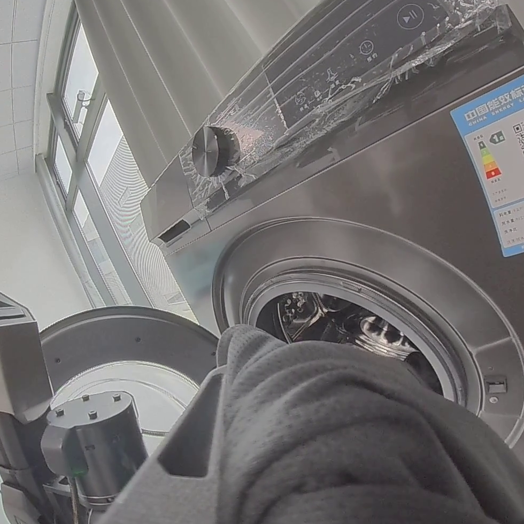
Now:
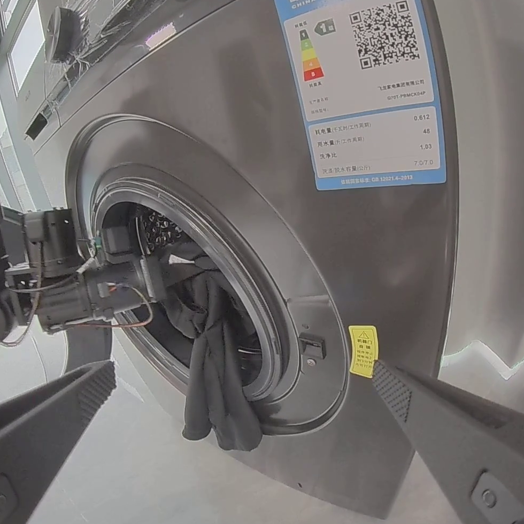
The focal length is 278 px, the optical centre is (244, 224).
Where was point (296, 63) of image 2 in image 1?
[478, 166]
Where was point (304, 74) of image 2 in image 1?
[486, 174]
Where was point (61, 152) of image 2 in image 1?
[210, 253]
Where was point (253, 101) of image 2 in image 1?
[443, 199]
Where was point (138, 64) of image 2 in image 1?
[319, 175]
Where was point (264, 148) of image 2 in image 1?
[456, 233]
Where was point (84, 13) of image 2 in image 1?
[238, 131]
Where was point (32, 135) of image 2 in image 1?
[165, 238]
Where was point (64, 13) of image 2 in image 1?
[215, 132]
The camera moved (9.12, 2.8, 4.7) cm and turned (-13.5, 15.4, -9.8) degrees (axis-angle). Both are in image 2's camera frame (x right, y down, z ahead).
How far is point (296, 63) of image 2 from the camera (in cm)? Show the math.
In image 1: (478, 166)
Lens distortion: too large to triangulate
Estimated depth ≈ 12.6 cm
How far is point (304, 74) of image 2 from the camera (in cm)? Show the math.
In image 1: (486, 174)
Lens distortion: too large to triangulate
Estimated depth ≈ 12.7 cm
